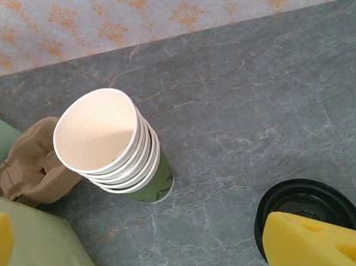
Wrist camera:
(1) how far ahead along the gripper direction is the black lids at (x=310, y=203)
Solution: 156 millimeters
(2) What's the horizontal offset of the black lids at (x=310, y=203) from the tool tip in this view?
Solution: 175 millimeters to the right
